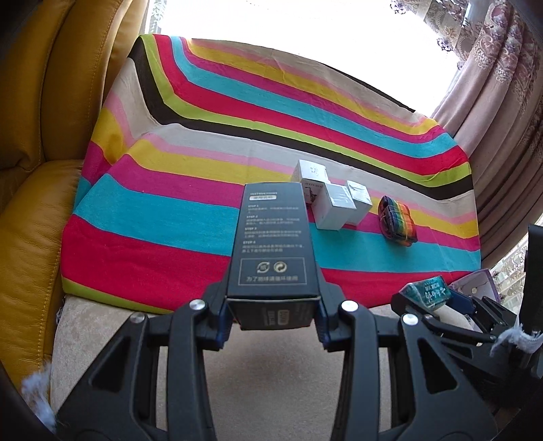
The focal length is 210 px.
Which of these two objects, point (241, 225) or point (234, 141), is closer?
point (241, 225)

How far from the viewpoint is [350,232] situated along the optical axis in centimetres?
27.2

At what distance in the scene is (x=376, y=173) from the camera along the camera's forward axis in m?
0.425

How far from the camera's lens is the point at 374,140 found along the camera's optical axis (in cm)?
52.9

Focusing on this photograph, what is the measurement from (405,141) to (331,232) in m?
0.532

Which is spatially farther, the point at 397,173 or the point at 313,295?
the point at 397,173

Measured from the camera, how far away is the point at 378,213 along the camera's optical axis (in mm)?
313

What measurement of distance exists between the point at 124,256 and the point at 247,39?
60.9 cm

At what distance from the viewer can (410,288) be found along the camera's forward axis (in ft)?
0.464

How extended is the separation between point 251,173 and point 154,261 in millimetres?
178

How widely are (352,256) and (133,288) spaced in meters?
0.243

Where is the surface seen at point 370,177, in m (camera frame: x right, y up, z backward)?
(0.200, 0.073, -0.399)

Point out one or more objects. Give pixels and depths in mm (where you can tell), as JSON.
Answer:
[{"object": "yellow leather armchair", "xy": [44, 136]}, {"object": "long black box", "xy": [273, 244], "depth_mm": 97}, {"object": "striped cloth", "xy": [163, 217], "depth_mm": 205}]

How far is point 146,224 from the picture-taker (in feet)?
0.629

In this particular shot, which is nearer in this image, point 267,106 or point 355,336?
point 355,336

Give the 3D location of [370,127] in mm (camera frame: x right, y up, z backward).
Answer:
(292, 256, -546)

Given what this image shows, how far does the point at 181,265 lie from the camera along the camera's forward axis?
0.177 metres

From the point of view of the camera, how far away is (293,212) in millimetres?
114
